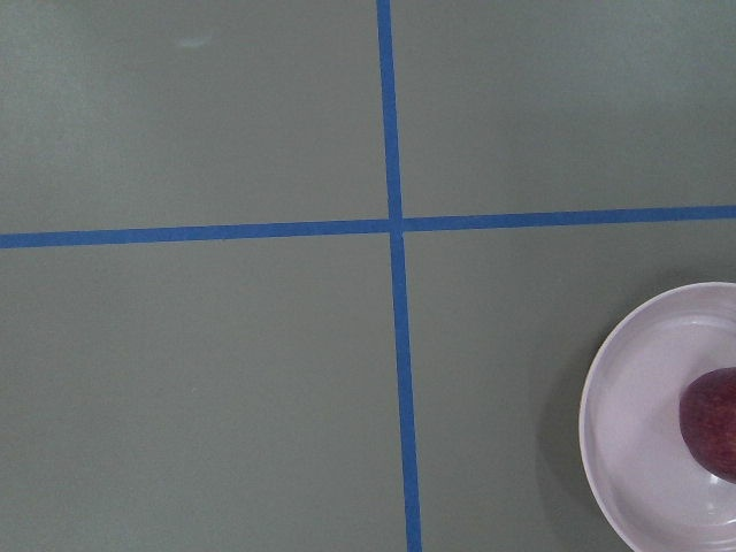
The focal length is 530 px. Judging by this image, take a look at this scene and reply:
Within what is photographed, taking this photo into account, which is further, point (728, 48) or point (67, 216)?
point (728, 48)

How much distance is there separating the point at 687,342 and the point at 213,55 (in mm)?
408

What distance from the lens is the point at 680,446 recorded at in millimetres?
380

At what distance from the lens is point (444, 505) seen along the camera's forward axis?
1.230 ft

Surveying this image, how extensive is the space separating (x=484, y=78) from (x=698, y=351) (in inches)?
10.04

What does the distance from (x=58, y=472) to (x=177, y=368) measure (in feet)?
0.352

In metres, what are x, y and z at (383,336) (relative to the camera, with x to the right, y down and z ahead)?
(0.011, 0.042, 0.385)

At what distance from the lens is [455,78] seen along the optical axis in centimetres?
40.4

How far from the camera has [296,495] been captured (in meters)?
0.372

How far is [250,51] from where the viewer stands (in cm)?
40.1

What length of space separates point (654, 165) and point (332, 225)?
9.75 inches

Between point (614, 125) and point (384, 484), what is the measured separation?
0.316 meters

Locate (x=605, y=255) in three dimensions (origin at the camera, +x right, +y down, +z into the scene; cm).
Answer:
(17.6, -1.7, 39.5)

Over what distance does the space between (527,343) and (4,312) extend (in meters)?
0.375

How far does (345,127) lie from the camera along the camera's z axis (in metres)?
0.398

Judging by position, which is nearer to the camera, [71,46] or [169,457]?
[169,457]

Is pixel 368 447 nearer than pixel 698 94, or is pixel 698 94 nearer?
pixel 368 447

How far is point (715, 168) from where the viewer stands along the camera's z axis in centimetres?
40.4

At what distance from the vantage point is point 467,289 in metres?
0.390

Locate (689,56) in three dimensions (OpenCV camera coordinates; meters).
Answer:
(0.250, -0.172, 0.412)

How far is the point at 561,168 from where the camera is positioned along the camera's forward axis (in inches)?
15.77
